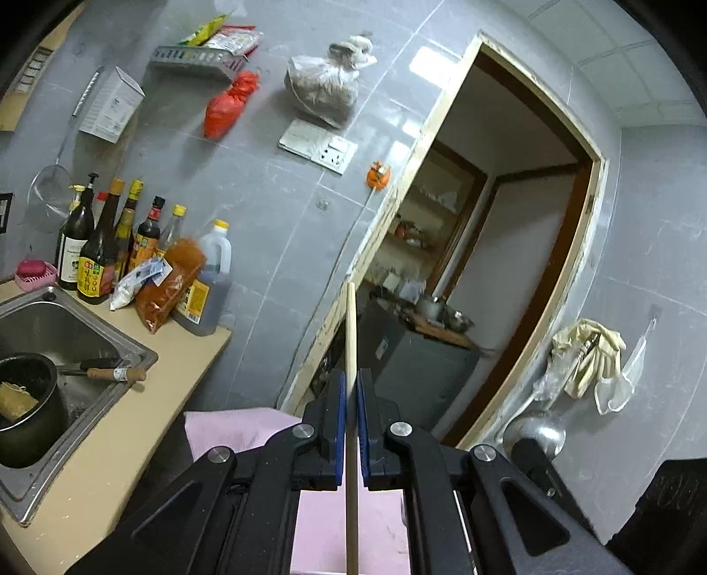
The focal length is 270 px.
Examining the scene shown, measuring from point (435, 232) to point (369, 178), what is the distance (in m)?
1.61

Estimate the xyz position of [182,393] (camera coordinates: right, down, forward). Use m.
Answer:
(-0.276, 0.140, 0.374)

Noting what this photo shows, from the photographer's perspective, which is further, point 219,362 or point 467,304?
point 467,304

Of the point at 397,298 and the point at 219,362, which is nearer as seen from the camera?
the point at 219,362

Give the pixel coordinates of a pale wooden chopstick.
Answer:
[350, 336]

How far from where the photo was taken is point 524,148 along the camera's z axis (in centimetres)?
128.0

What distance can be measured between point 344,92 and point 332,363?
1.53 m

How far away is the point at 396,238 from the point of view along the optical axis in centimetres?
195.8

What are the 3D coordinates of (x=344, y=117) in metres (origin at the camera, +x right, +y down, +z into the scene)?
(-0.010, -0.434, 0.510)

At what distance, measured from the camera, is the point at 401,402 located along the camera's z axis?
1.23m

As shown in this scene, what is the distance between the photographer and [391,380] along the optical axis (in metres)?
1.17

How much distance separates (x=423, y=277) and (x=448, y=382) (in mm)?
1005

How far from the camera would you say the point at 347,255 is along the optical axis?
2.123 feet

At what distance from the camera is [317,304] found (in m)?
0.67

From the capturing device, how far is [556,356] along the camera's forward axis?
733 mm

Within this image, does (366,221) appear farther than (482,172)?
No

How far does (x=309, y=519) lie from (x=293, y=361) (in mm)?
461

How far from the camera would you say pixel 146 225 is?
19.61 inches
